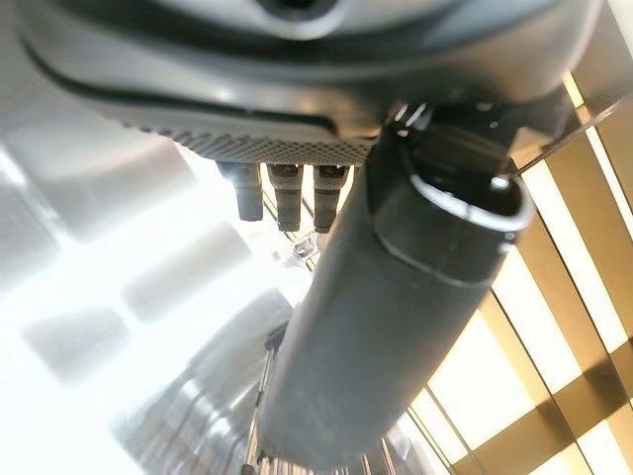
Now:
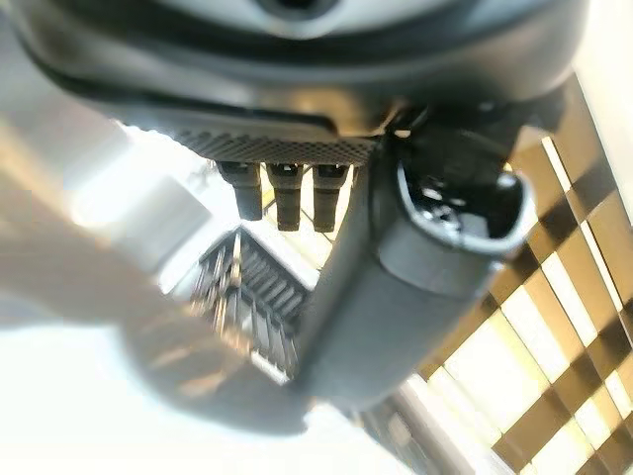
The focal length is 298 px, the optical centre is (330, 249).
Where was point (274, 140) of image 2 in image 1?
on the gripper
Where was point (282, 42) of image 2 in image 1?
on the gripper
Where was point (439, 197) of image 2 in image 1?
moved
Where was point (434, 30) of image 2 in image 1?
on the gripper
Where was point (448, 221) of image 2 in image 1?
moved
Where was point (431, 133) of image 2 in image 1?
on the gripper
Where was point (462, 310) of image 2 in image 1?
on the gripper
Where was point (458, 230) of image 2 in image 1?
moved
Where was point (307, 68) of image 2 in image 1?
on the gripper
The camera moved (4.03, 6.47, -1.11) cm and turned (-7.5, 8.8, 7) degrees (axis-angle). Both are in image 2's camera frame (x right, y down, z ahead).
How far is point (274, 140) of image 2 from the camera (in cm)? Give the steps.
Same point in image 1: it moves with the camera, so can't triangulate
Depth by eye ≈ 6.6 cm
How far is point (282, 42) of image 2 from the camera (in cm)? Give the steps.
Same point in image 1: it moves with the camera, so can't triangulate
Depth by eye ≈ 4.2 cm
